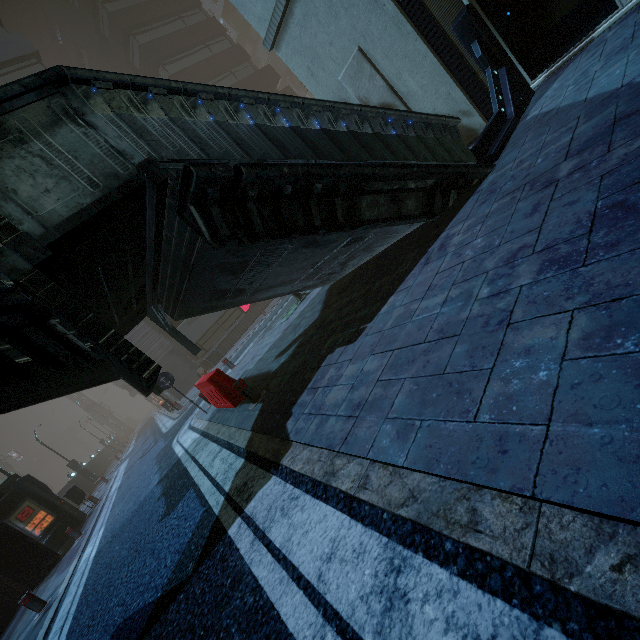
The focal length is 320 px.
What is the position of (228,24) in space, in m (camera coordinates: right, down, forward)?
(-13.13, -42.39, 45.91)

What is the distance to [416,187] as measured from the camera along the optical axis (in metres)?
4.80

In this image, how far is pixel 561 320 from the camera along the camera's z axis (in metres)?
1.98

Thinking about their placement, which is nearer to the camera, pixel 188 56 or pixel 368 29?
pixel 368 29

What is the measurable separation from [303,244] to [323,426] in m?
2.89

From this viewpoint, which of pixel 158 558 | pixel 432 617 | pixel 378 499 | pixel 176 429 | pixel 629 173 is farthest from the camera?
pixel 176 429

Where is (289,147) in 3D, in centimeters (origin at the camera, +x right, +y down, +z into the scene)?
(-39, -222, 412)

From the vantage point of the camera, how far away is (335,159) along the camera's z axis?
4453mm

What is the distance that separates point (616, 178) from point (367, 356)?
2.70m

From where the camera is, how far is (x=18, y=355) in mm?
2715

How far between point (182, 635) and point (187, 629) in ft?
0.20

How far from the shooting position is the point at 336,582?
193 centimetres

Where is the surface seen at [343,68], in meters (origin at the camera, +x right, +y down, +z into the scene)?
(0.67, -7.15, 9.09)

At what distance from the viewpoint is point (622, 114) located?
3260 millimetres

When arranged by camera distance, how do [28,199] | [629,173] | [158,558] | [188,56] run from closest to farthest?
[629,173] < [28,199] < [158,558] < [188,56]

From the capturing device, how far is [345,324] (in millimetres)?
5418

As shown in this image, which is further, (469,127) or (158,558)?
(469,127)

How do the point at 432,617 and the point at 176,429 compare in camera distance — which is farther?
the point at 176,429

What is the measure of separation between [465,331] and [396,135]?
4.02m

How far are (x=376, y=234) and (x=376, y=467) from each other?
4.51 metres

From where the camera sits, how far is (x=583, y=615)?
110cm

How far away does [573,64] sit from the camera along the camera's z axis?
20.3 feet

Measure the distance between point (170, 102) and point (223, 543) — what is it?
15.4 feet
